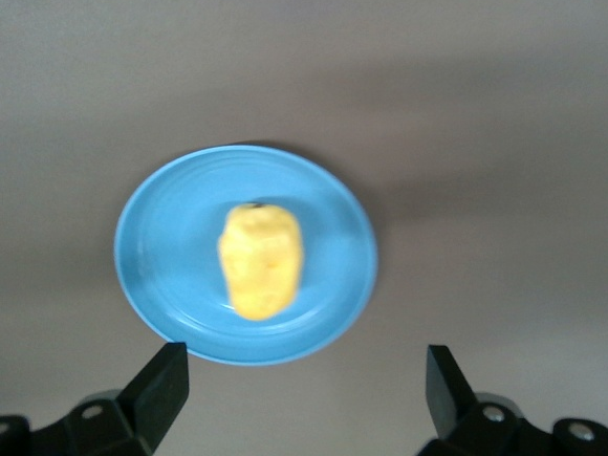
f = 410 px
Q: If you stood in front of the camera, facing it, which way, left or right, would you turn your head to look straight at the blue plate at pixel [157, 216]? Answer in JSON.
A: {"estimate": "right"}
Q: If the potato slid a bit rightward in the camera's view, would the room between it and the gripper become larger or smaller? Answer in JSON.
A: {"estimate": "smaller"}
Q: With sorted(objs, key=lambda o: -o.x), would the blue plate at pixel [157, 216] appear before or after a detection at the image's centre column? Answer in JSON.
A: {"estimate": "after"}
